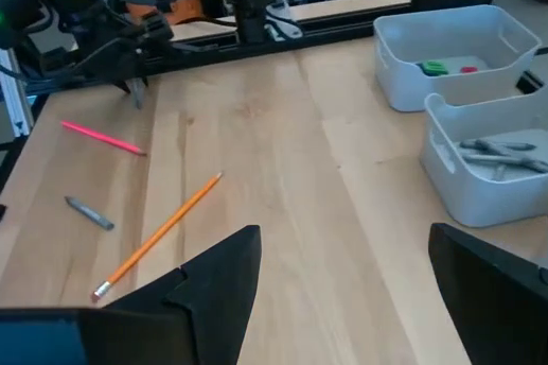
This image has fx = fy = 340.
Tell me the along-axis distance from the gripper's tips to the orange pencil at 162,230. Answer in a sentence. Along where the gripper points, the separation between its tips and the orange pencil at 162,230 is 9.1 inches.
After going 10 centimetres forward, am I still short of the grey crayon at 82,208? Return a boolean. True
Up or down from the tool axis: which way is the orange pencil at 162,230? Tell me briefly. Shift down.
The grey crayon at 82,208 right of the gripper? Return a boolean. False
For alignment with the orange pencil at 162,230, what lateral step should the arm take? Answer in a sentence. The lateral shift required before the jaws line up with the orange pencil at 162,230 is 6.8 inches left.
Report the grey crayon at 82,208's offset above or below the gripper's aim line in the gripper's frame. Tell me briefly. The gripper should go 4.5 inches down.
